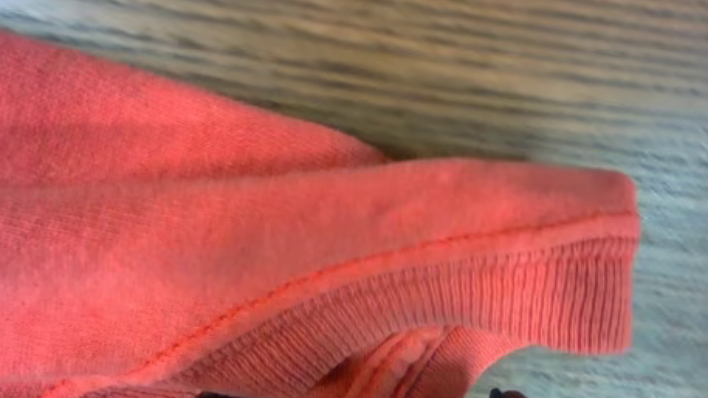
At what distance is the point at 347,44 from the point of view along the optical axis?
98mm

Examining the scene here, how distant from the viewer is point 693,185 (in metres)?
0.10

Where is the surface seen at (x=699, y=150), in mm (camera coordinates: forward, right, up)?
(104, 73, 10)

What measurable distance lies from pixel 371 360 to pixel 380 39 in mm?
63

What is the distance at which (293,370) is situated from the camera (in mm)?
97

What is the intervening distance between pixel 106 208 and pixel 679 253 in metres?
0.12

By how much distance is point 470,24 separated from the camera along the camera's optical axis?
0.10 m

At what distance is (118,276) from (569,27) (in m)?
0.10

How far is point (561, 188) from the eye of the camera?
3.71 inches

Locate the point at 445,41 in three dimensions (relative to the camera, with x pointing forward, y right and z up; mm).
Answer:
(98, 18, 30)

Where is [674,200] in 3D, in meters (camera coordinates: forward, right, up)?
(0.105, 0.069, 0.000)

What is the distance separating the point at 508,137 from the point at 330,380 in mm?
61

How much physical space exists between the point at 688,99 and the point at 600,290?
4.4cm

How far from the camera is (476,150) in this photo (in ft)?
0.33

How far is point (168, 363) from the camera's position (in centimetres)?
9.6

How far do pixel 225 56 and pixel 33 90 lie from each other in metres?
0.04

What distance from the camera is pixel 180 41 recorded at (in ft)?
0.32

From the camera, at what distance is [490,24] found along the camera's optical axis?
0.323 feet
